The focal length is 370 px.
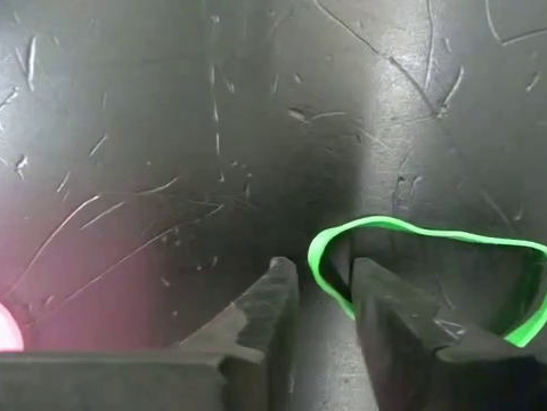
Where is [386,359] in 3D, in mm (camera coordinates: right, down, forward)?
(24, 33, 77)

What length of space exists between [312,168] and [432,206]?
34mm

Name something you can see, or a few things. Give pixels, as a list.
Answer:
- green band (438, 274)

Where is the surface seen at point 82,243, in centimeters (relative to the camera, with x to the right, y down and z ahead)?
(-5.6, 1.1, 11.1)

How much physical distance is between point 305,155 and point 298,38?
30mm

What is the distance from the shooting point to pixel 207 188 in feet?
0.34

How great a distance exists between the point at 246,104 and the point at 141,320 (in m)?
0.07

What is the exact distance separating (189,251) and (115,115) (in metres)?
0.04

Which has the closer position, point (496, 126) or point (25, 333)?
point (496, 126)

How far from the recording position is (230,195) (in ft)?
0.34

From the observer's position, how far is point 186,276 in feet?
0.36

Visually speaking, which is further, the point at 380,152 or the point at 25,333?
the point at 25,333

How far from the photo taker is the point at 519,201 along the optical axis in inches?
3.74

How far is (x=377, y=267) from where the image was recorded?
0.316 feet

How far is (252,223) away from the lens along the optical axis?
10.4 centimetres

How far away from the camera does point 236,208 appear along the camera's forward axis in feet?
0.34

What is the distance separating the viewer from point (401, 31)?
0.299ft
